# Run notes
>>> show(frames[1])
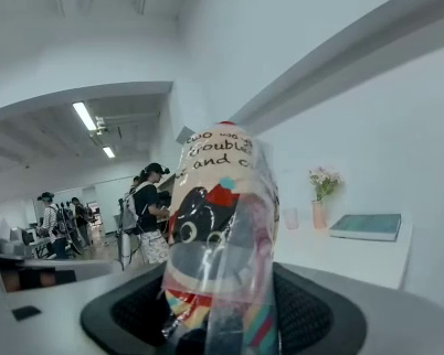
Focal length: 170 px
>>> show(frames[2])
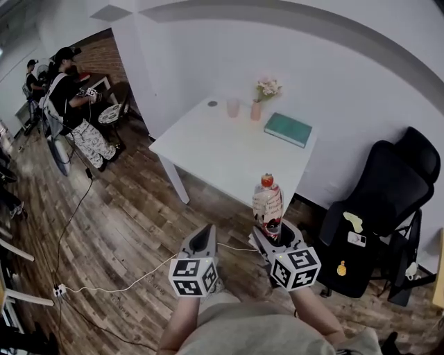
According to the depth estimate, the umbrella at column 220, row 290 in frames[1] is 6.3 centimetres from the camera.
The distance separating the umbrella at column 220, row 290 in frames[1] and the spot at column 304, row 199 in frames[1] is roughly 93.7 centimetres.
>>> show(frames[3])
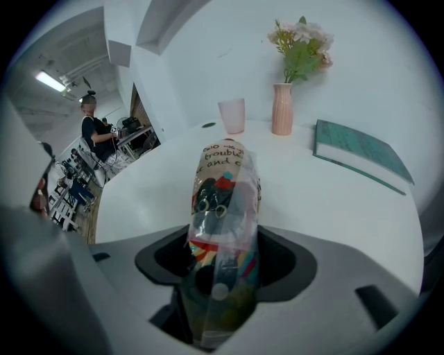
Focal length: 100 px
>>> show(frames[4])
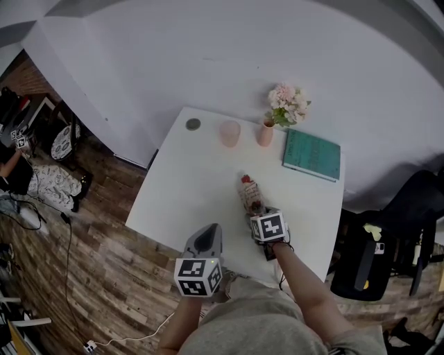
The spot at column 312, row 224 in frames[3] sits 9.2 centimetres from the camera.
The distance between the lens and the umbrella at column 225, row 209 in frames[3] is 8.3 centimetres.
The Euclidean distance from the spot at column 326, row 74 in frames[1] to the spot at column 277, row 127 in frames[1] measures 39.9 centimetres.
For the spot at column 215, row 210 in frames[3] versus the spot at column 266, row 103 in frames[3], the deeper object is the spot at column 266, row 103 in frames[3].
